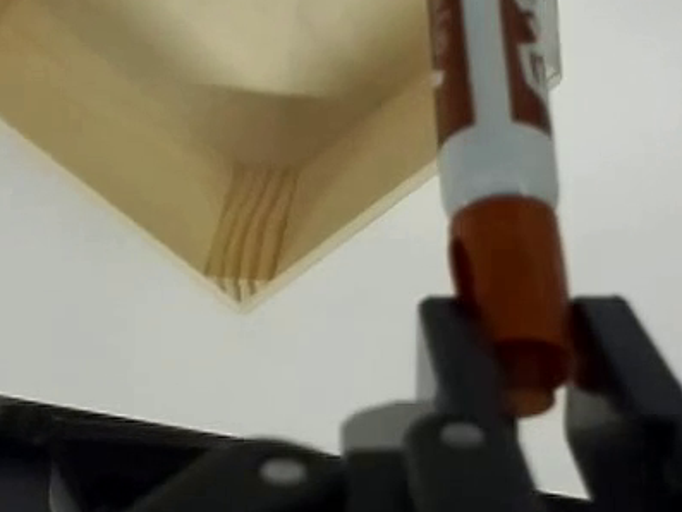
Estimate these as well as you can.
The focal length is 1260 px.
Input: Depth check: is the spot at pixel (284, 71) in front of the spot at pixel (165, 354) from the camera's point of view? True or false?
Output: true
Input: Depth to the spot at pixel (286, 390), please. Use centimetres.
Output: approximately 52 centimetres
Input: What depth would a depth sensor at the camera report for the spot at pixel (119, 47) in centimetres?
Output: approximately 41 centimetres
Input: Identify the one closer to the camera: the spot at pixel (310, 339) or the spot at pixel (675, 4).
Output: the spot at pixel (675, 4)
